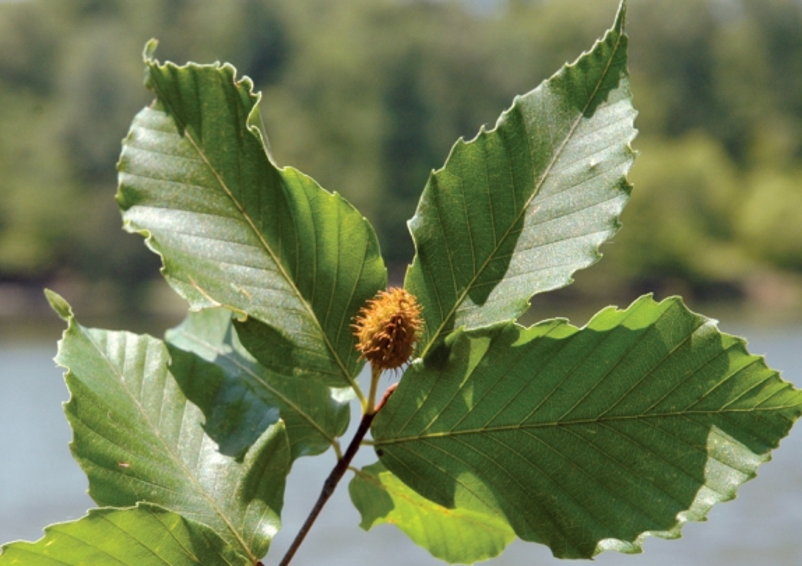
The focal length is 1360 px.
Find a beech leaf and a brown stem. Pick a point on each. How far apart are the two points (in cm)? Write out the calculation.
Beech leaf: pixel (246, 222), depth ≈ 33.0 cm
Brown stem: pixel (336, 477), depth ≈ 32.5 cm
Difference in the image plane ≈ 6.5 cm
Depth difference = 33.0 - 32.5 = 0.5 cm
Straight-line distance = sqrt(difference in the image plane^2 + depth difference^2) = sqrt(6.5^2 + 0.5^2) = 6.5 cm
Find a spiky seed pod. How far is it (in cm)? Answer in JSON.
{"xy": [389, 329], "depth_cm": 31.9}
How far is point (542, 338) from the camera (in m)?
0.320
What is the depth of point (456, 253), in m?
0.328
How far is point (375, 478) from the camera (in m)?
0.363
